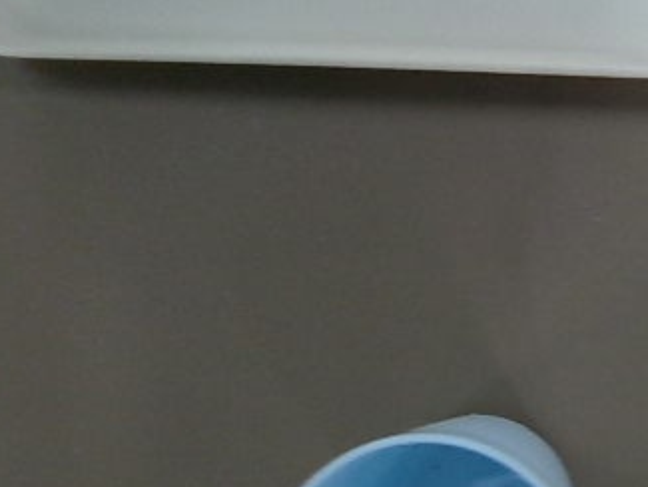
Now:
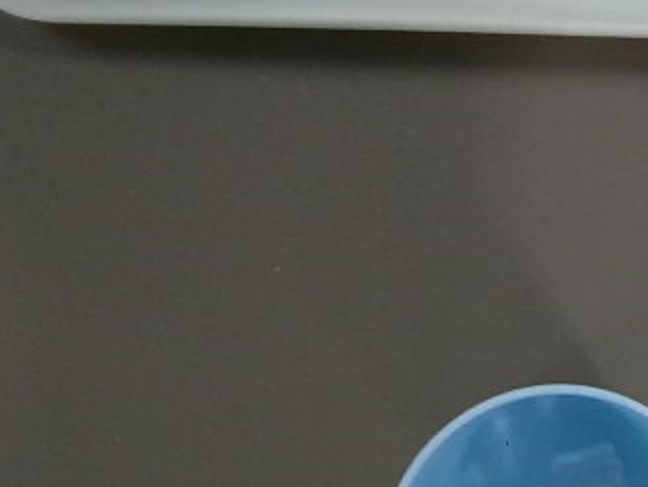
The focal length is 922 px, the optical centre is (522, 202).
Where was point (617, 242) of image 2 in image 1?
[552, 273]
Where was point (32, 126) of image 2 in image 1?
[8, 154]
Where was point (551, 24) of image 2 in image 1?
[490, 62]
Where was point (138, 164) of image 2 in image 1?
[103, 191]
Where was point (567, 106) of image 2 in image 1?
[507, 140]
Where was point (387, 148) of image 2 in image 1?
[335, 179]
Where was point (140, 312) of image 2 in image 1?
[103, 331]
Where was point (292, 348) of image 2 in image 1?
[242, 368]
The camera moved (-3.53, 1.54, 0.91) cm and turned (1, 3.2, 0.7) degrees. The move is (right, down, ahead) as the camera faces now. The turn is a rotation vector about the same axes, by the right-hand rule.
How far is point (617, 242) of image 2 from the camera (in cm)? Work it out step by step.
Same point in image 1: (552, 273)
Lens distortion: small
Without the rotation = (552, 273) rotated by (-1, -3.2, -0.7) degrees = (501, 289)
Disparity in x = 501 - 617 = -116 px
Pixels from centre = 501 - 522 = -21 px
Depth = (focal length · move right - pixels from centre · move ahead) / disparity = (922 · (-3.53) - (-21) · 0.91) / (-116) = (-3254.66 - (-19.11)) / (-116) = -3235.55 / (-116) = 27.9 cm
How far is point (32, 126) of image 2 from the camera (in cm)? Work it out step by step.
Same point in image 1: (8, 154)
Lens distortion: small
Without the rotation = (8, 154) rotated by (-1, -3.2, -0.7) degrees = (-62, 176)
Disparity in x = -62 - 32 = -94 px
Pixels from centre = -62 - 522 = -584 px
Depth = (focal length · move right - pixels from centre · move ahead) / disparity = (922 · (-3.53) - (-584) · 0.91) / (-94) = (-3254.66 - (-531.44)) / (-94) = -2723.22 / (-94) = 29.0 cm
